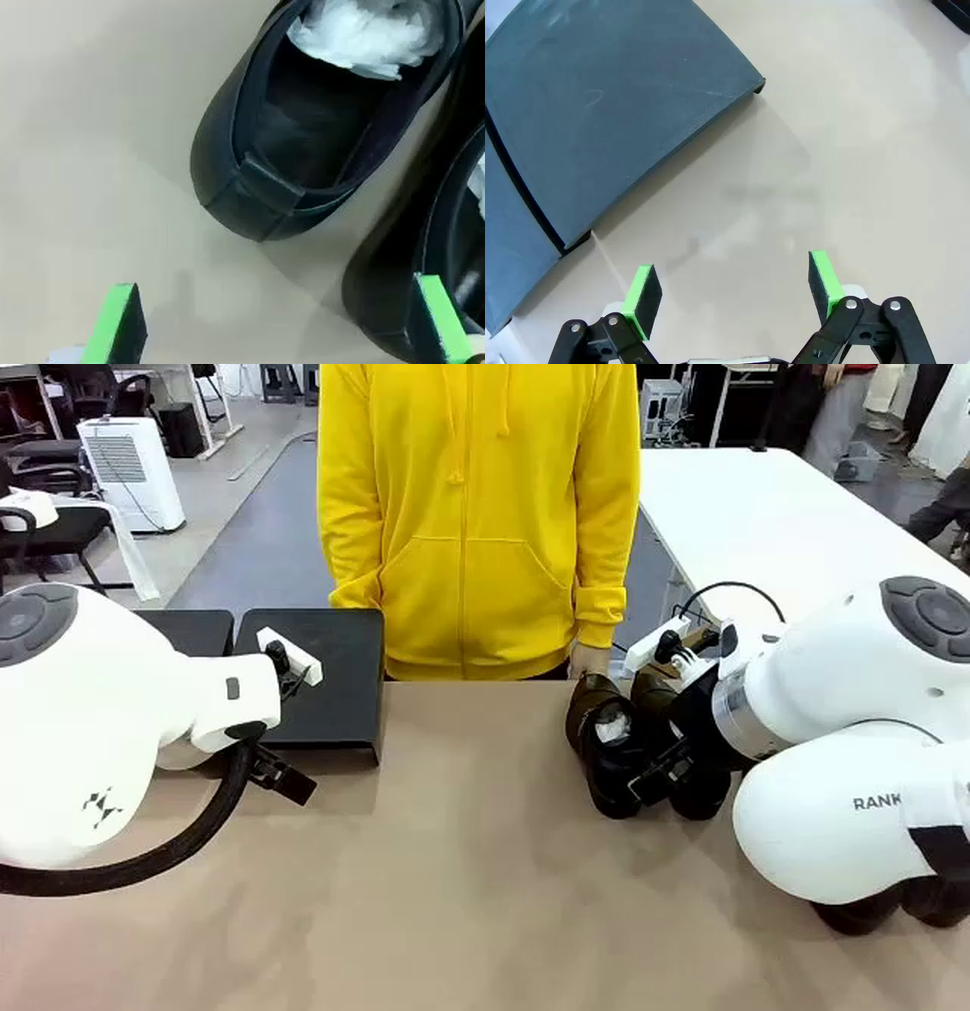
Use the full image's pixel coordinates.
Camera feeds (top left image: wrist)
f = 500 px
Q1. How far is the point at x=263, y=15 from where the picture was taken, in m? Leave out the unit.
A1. 0.275

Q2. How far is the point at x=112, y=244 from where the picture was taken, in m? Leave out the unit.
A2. 0.255

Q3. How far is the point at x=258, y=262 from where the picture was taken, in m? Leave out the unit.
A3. 0.263

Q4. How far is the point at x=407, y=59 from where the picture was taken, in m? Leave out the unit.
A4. 0.216

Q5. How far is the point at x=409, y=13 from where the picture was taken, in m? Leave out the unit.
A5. 0.208

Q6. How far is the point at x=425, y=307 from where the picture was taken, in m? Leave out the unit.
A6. 0.121

